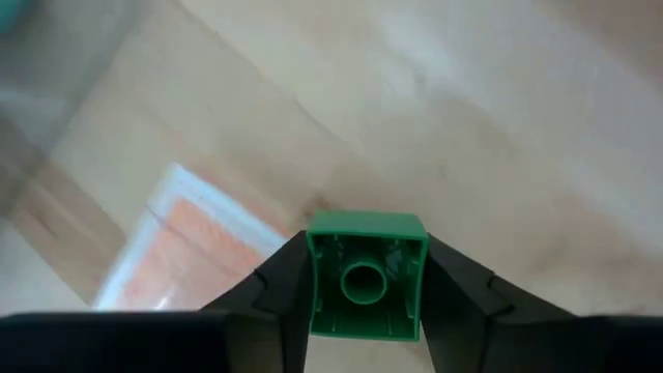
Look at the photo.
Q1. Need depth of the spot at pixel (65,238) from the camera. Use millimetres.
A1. I'd estimate 156 mm.

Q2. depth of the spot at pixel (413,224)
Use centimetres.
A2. It's 9.5 cm away.

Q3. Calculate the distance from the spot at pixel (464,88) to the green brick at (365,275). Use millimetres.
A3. Somewhere around 80 mm.

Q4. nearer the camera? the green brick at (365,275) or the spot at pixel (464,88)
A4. It looks like the green brick at (365,275) is nearer.

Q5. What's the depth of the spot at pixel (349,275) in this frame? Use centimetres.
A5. Close to 9.7 cm.

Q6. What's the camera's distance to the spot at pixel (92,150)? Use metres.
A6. It's roughly 0.153 m from the lens.

